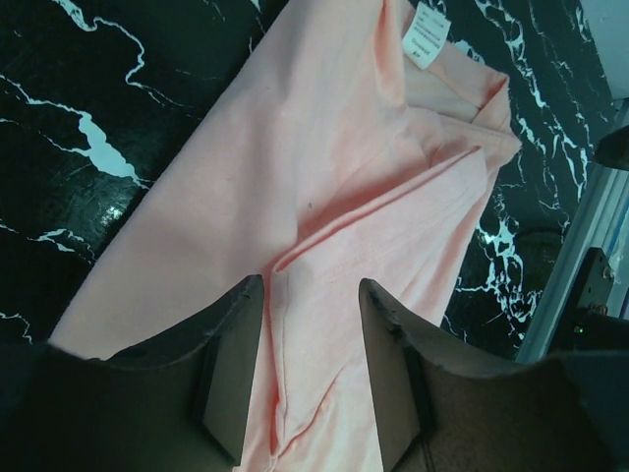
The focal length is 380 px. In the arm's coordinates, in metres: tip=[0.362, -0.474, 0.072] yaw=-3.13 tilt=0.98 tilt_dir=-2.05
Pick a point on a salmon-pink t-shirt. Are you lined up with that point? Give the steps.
Salmon-pink t-shirt: pixel (344, 162)
Spot straight below the gripper: (284, 282)
Gap right in the image ≈ 0.044 m
Gap up in the image ≈ 0.057 m
Image right, in the arm's axes = (cos(yaw), sin(yaw)) = (cos(-3.13), sin(-3.13)) = (-1.000, -0.012)
Image up, in the arm's axes = (-sin(yaw), cos(yaw)) = (0.012, -1.000)
Move = gap right × image right + gap up × image up = 0.044 × (-1.000, -0.012) + 0.057 × (0.012, -1.000) = (-0.043, -0.058) m
Goal = tip + move = (0.362, -0.474) + (-0.043, -0.058) = (0.319, -0.532) m
Distance to move = √((-0.043)² + (-0.058)²) = 0.072 m
Lined up (within 0.02 m)? 0.072 ≥ 0.02, so no
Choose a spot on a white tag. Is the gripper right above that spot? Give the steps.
White tag: pixel (425, 38)
Spot straight below the gripper: (284, 282)
Gap right in the image ≈ 0.104 m
Gap up in the image ≈ 0.138 m
Image right, in the arm's axes = (cos(yaw), sin(yaw)) = (cos(-3.13), sin(-3.13)) = (-1.000, -0.012)
Image up, in the arm's axes = (-sin(yaw), cos(yaw)) = (0.012, -1.000)
Move = gap right × image right + gap up × image up = 0.104 × (-1.000, -0.012) + 0.138 × (0.012, -1.000) = (-0.102, -0.139) m
Goal = tip + move = (0.362, -0.474) + (-0.102, -0.139) = (0.260, -0.613) m
Distance to move = √((-0.102)² + (-0.139)²) = 0.172 m
Lined up (within 0.02 m)? 0.172 ≥ 0.02, so no
